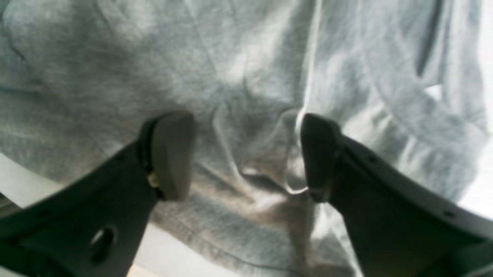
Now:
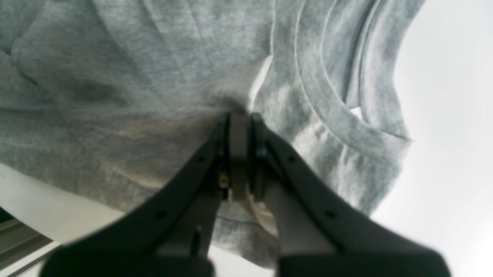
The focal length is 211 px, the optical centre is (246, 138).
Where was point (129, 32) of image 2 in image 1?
out of view
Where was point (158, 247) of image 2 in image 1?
on the gripper
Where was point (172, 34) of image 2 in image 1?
out of view
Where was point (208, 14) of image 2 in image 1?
out of view
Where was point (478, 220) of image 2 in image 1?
out of view
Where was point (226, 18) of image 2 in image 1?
out of view
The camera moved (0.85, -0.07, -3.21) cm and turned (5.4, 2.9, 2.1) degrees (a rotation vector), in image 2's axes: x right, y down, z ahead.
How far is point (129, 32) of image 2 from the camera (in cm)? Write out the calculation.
In image 1: out of view, so can't triangulate
Depth by eye ≈ 12.2 cm
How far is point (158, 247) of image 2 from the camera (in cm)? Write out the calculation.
In image 1: it moves with the camera, so can't triangulate
Depth by eye ≈ 5.0 cm
